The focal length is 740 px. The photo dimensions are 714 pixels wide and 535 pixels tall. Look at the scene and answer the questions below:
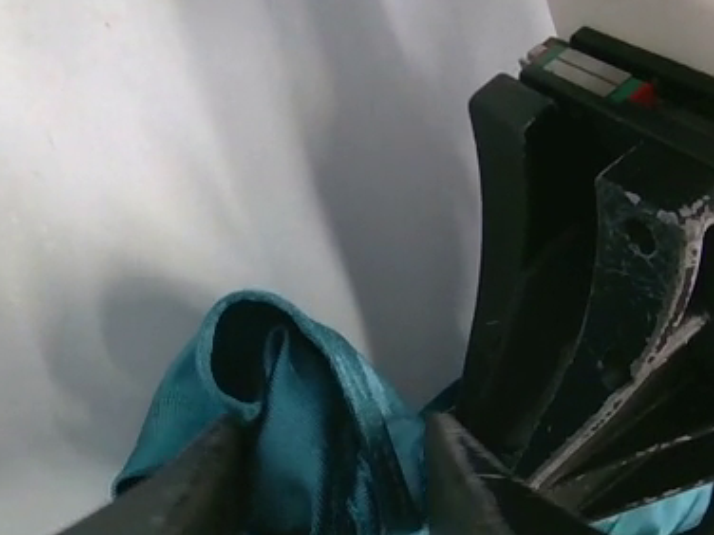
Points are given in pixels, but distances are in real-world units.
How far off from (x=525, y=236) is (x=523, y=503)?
93 mm

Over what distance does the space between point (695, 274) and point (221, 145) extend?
0.106m

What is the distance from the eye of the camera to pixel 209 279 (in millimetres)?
172

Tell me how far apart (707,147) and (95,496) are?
13.8cm

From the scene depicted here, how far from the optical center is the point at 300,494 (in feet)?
0.445

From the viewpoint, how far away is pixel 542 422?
178mm

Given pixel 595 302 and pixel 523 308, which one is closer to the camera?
pixel 595 302

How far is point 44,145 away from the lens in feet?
0.480

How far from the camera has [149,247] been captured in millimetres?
161

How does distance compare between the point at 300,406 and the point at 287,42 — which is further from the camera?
the point at 287,42

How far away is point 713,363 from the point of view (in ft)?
0.538

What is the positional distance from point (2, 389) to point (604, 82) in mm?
136

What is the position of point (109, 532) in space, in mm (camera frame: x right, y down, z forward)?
(-29, 31, 84)

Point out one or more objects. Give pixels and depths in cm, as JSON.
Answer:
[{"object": "napkin", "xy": [306, 452], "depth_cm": 13.6}]

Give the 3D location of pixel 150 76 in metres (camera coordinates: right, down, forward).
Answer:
(-0.044, -0.041, 0.163)

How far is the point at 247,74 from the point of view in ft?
0.595

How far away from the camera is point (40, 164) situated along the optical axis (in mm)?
145
